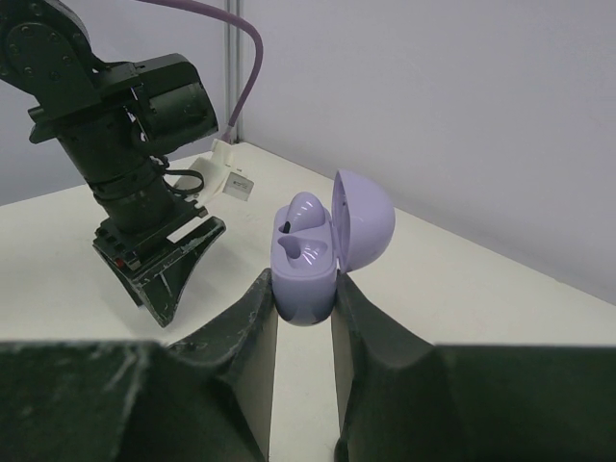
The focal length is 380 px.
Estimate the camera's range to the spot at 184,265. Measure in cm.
About 36.5 centimeters
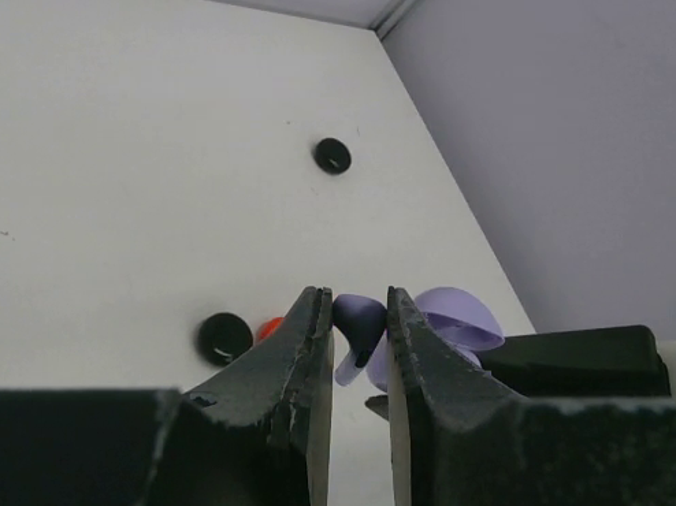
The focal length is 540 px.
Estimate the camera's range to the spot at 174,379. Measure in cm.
About 44.3 centimeters
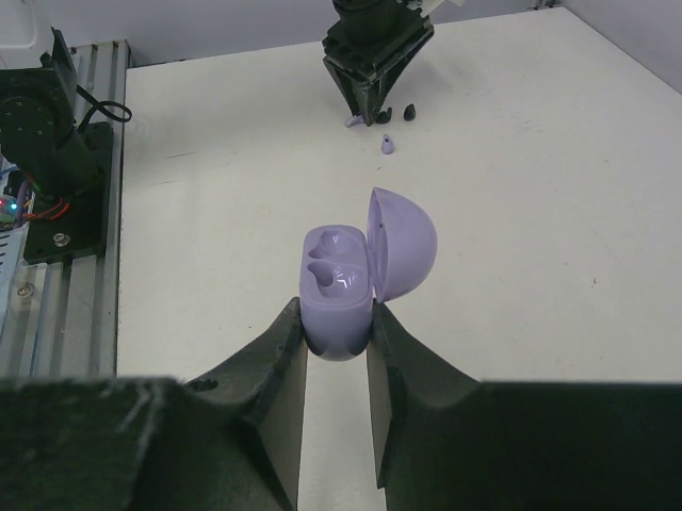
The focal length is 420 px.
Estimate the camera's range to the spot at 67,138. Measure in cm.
About 38.0 centimeters
